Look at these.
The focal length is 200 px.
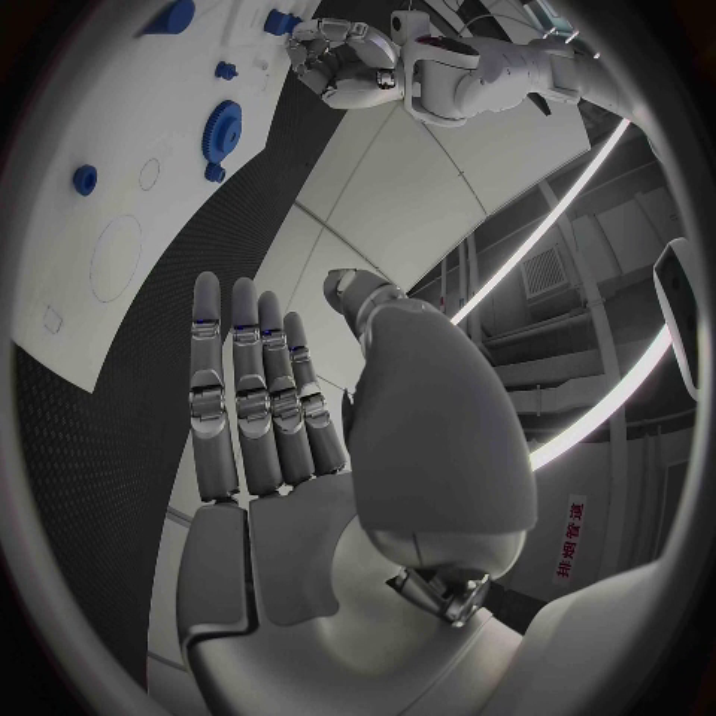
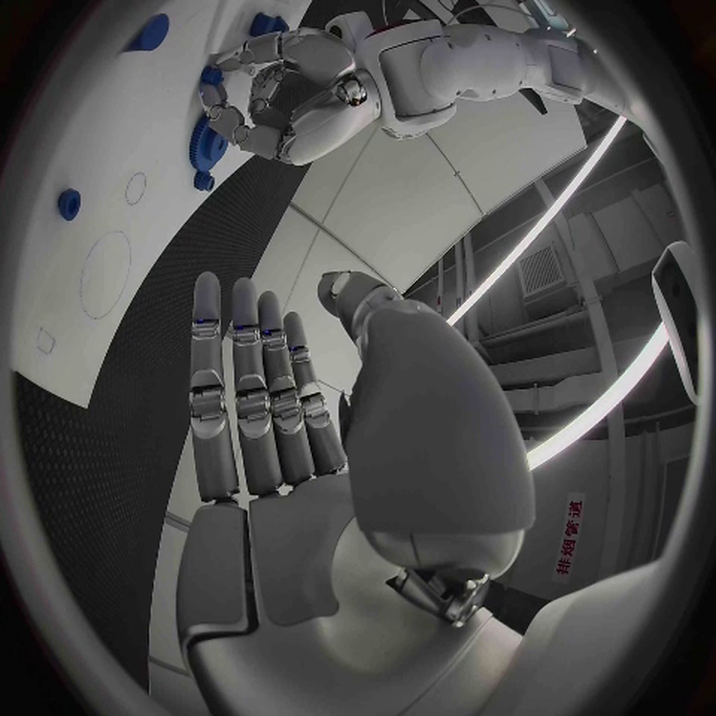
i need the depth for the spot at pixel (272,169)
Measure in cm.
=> 41 cm
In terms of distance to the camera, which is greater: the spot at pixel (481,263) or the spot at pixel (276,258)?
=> The spot at pixel (481,263)
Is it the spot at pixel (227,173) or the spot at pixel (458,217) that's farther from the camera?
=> The spot at pixel (458,217)
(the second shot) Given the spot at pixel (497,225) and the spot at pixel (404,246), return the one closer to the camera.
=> The spot at pixel (404,246)
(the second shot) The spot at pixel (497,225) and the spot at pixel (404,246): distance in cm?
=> 267 cm
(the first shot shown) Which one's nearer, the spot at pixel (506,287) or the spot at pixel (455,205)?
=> The spot at pixel (455,205)
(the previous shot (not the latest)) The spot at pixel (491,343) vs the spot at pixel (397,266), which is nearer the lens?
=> The spot at pixel (397,266)
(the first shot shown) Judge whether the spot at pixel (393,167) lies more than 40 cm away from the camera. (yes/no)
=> Yes
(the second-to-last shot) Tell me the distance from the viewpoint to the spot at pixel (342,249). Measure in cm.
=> 129 cm
